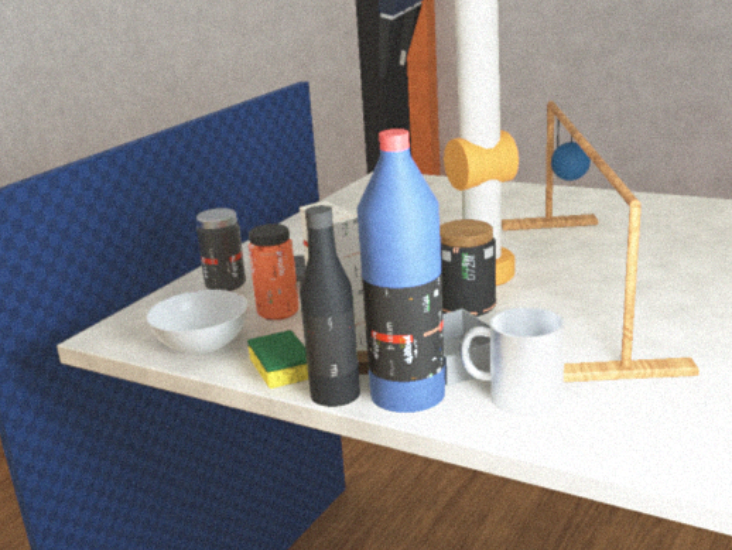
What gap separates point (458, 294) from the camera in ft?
4.067

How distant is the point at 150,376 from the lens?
1184 mm

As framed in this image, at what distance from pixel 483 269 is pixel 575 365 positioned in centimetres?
20.6

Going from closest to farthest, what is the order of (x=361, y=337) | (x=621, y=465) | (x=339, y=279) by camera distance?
(x=621, y=465)
(x=339, y=279)
(x=361, y=337)

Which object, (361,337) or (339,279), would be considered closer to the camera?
(339,279)

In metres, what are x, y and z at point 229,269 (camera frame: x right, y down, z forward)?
(-0.209, -0.009, 1.388)

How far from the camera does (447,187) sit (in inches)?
72.33

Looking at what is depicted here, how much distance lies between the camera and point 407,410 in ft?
3.372

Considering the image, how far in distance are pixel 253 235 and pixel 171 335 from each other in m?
0.187

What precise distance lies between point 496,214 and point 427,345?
0.388m

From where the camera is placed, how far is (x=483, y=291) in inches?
48.88

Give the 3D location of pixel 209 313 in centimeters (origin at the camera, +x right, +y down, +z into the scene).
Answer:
(-22.1, 5.4, 127.7)

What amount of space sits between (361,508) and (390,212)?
153.4 centimetres

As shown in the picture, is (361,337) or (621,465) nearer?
(621,465)

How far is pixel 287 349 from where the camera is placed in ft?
3.722

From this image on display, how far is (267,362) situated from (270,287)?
0.184 meters

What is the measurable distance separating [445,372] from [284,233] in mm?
322

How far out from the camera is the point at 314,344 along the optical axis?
1027mm

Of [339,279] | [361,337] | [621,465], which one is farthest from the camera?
[361,337]

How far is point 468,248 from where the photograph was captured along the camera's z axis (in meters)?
1.217

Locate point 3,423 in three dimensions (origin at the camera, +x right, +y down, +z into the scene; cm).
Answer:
(-56.9, 23.2, 139.2)

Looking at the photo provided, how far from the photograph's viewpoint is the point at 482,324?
1151 millimetres
